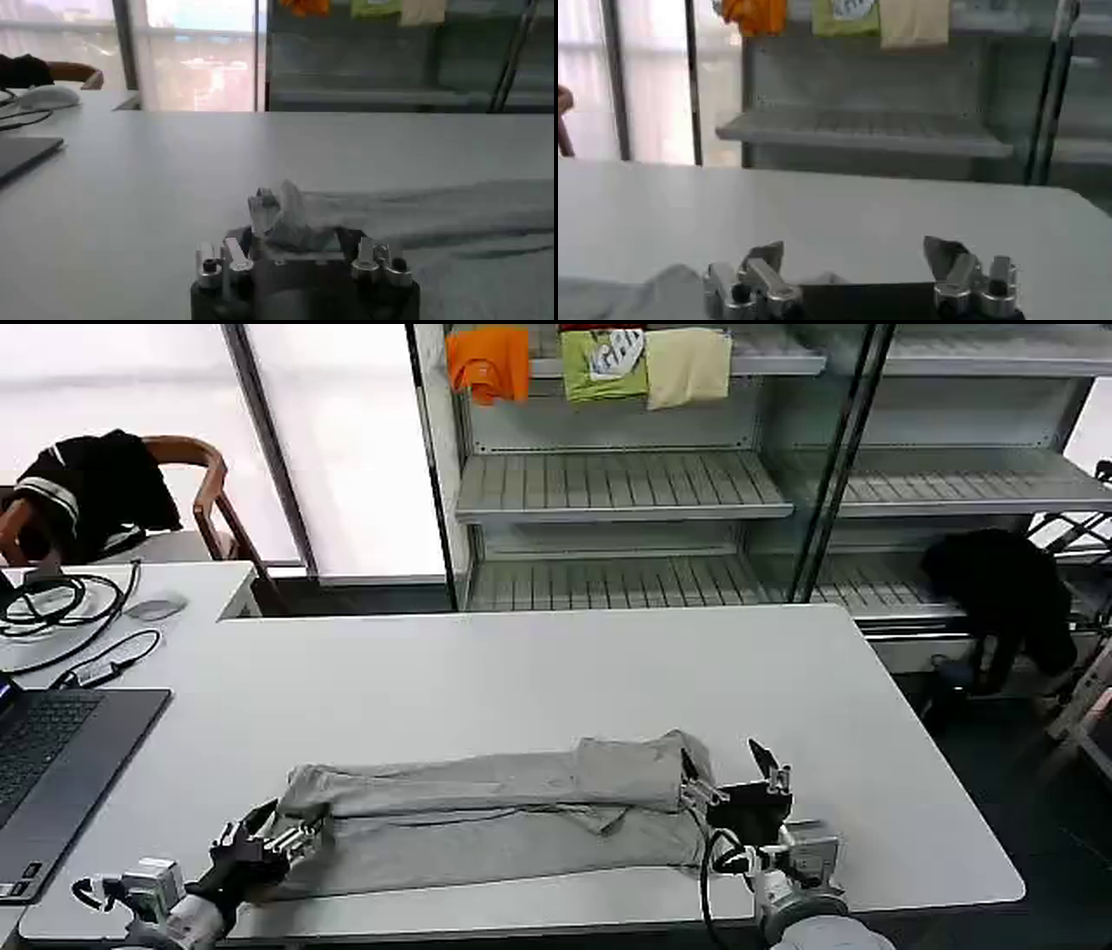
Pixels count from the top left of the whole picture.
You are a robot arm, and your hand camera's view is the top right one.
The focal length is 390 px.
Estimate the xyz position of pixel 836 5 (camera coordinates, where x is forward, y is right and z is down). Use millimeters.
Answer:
(1097, 4, -429)

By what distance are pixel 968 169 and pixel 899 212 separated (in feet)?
3.551

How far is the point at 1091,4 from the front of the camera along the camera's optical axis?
140.9 centimetres

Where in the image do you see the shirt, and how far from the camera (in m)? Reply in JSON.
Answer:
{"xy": [583, 311], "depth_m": 0.319}

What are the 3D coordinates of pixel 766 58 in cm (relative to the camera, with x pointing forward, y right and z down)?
(152.5, -26.4, -38.8)

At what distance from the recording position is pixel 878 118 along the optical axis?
1393mm

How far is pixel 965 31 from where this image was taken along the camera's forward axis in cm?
110.7

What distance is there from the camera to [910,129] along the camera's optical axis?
128.4cm

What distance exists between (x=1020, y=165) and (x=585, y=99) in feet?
6.424

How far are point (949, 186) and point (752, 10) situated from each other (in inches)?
30.57

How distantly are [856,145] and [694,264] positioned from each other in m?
0.835

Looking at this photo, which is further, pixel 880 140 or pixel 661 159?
pixel 661 159

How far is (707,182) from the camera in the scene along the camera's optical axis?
605 mm

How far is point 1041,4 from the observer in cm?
104.6

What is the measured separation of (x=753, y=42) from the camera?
1509mm

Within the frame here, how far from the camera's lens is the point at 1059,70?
1005mm

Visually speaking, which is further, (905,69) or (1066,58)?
(905,69)

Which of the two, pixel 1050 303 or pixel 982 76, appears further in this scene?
pixel 982 76
